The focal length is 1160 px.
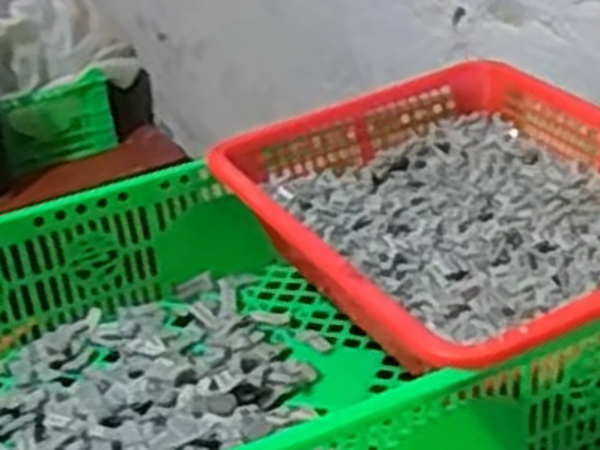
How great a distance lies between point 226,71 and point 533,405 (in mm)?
928

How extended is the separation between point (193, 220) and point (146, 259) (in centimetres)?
3.8

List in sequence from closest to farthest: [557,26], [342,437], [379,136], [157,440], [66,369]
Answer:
[342,437] < [157,440] < [66,369] < [379,136] < [557,26]

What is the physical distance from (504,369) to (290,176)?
10.43 inches

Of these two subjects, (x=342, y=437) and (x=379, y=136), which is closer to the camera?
(x=342, y=437)

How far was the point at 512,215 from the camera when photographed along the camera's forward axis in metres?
0.707

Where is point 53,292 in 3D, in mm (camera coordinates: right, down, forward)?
(-150, 42, 715)

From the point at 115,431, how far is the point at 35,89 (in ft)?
3.215

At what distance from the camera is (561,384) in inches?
22.26

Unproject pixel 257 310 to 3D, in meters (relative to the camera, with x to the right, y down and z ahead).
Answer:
(-0.026, 0.054, 0.732)

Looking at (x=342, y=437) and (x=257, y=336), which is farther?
(x=257, y=336)

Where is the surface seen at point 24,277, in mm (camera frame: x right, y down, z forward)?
(-165, 32, 705)

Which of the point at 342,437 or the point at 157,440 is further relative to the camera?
the point at 157,440

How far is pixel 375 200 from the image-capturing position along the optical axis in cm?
75.6

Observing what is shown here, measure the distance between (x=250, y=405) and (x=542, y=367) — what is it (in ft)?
0.540

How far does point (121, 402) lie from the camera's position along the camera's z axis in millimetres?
617

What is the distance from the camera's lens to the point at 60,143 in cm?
154.4

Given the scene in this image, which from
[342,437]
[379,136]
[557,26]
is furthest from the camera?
[557,26]

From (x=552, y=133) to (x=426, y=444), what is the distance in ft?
0.980

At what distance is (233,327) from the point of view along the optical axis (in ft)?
2.337

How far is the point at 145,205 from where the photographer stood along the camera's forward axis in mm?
723

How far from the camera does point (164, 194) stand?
72.7cm

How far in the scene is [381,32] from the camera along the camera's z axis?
110.5 cm
